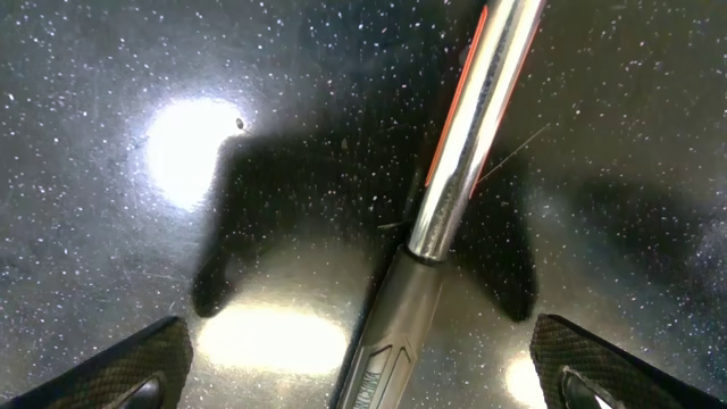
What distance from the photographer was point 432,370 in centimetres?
10.5

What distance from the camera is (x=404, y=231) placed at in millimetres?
89

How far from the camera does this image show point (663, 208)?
0.09 meters

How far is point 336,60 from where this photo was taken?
75mm

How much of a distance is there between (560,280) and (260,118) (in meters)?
0.08

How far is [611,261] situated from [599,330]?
0.81 inches

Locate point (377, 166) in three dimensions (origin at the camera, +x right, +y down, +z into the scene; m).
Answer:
(0.004, -0.009, 0.083)

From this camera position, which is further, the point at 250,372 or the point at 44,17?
the point at 250,372

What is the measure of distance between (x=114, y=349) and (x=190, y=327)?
2.6cm

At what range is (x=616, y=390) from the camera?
0.217ft

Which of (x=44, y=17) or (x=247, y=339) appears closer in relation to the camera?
(x=44, y=17)

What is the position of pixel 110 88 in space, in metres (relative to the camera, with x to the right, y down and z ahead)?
(-0.053, -0.025, 0.078)

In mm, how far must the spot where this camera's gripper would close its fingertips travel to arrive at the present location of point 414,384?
26

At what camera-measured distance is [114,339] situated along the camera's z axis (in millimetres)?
102

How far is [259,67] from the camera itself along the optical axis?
76 mm

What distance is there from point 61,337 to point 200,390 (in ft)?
0.13

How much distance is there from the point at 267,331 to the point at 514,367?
0.07m

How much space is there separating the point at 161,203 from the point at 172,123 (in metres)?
0.02

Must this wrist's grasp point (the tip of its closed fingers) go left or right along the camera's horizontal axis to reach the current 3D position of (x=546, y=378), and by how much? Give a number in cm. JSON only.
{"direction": "right", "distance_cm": 4.4}

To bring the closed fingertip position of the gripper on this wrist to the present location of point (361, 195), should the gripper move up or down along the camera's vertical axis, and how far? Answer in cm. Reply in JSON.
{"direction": "up", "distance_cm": 3.3}

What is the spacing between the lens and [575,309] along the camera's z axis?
97 millimetres

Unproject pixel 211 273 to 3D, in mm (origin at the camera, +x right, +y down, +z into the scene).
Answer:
(-38, 16, 94)

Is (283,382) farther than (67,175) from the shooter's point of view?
Yes

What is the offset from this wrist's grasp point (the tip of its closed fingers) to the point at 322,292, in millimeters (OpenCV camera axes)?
(-10, -9, -4)

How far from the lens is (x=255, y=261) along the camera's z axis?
3.63 inches
